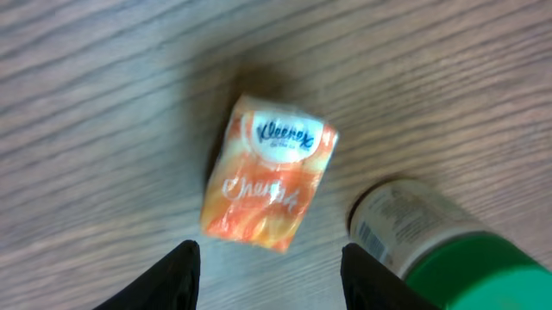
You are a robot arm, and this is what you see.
Lining up with the packet at column 280, row 141 — what's the left/right and up/down move for the gripper?
1: 3mm right, 23mm up
2: 3mm right, 23mm down
1
how far ahead along the gripper direction is the packet at column 280, row 141
1: 24mm
2: 47mm
2
